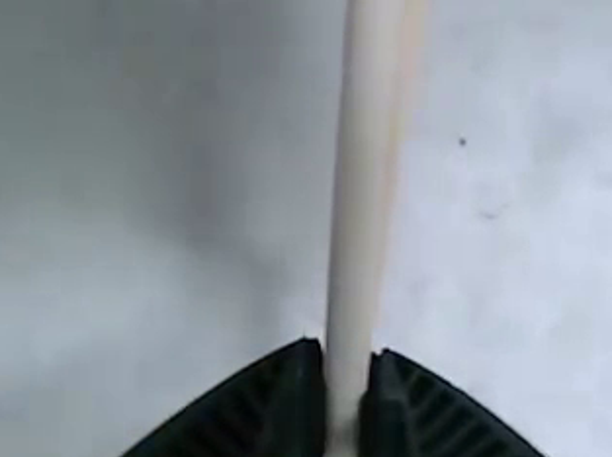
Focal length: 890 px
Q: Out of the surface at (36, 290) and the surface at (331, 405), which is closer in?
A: surface at (331, 405)
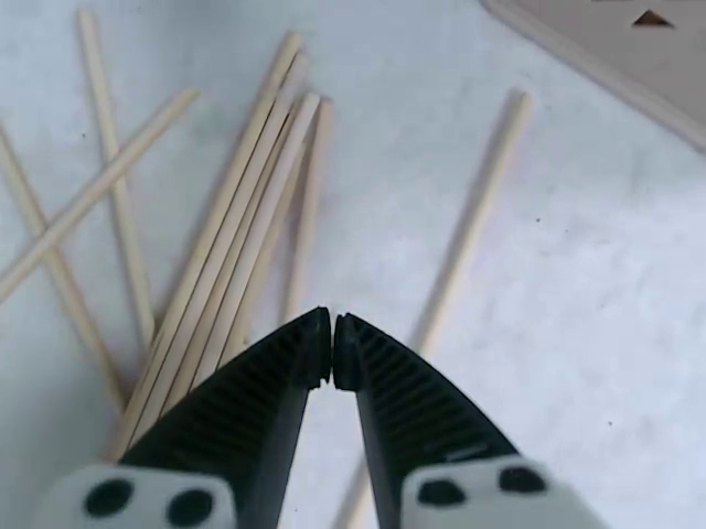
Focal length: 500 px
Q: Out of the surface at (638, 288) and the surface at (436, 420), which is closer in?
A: surface at (436, 420)
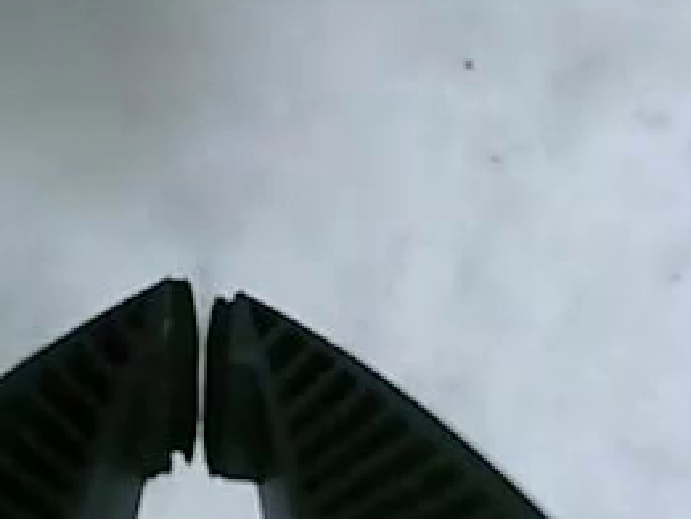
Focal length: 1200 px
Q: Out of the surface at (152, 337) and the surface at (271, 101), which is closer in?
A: surface at (152, 337)
